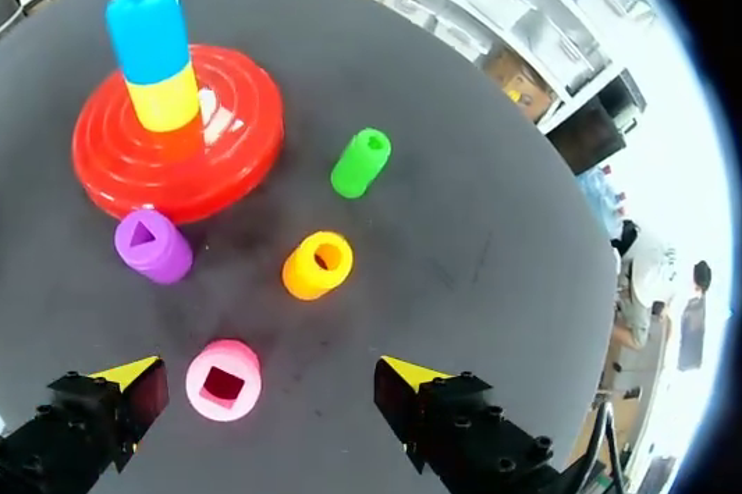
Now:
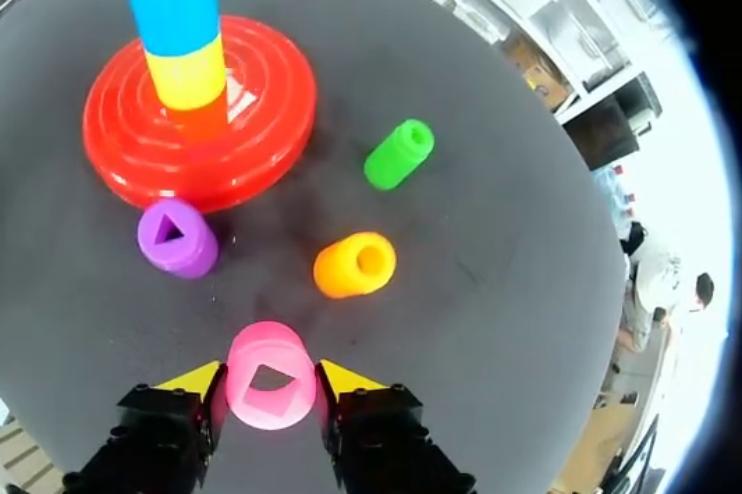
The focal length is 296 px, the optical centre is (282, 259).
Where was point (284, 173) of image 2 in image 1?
[255, 185]
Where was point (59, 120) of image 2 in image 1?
[52, 142]
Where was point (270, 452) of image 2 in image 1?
[249, 453]
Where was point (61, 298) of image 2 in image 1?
[52, 304]
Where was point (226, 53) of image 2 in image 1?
[198, 79]
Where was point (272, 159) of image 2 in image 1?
[241, 172]
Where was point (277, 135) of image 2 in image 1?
[245, 151]
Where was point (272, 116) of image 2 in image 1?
[241, 134]
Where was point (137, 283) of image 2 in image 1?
[120, 289]
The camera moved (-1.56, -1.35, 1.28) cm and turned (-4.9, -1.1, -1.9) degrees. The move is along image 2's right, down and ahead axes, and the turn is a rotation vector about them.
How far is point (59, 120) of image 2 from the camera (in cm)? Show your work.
Same point in image 1: (52, 142)
Lens distortion: too large to triangulate
Depth by eye ≈ 17.5 cm
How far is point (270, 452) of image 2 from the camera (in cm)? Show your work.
Same point in image 1: (249, 453)
Lens distortion: too large to triangulate
Depth by eye ≈ 16.8 cm
